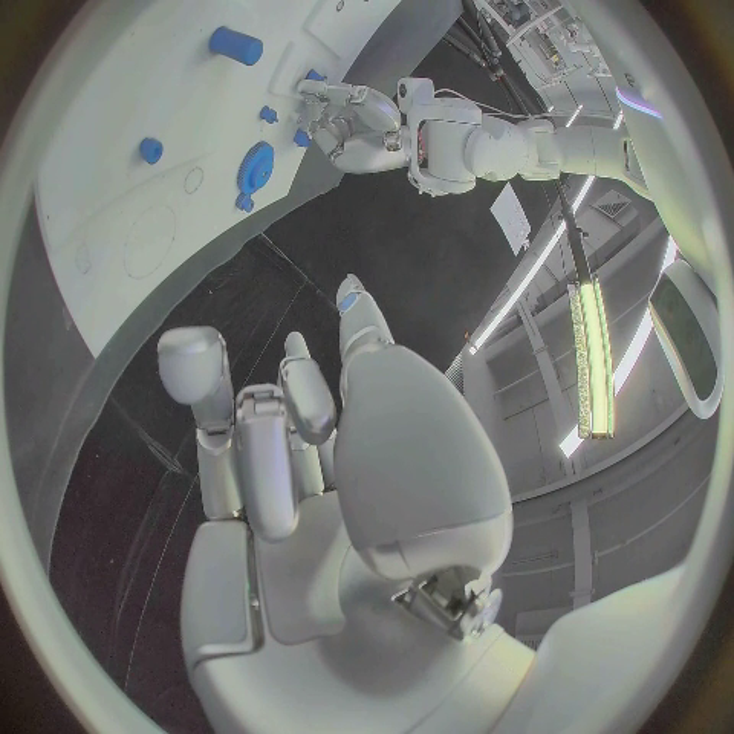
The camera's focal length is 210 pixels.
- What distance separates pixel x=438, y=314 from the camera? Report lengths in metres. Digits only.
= 1.144
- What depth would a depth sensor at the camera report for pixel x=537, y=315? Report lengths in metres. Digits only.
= 2.446
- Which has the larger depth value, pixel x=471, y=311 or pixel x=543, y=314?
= pixel x=543, y=314
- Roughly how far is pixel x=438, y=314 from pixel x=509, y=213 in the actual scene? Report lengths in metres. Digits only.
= 0.720
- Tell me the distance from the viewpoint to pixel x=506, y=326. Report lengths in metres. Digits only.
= 2.839
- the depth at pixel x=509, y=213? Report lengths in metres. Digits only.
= 0.936
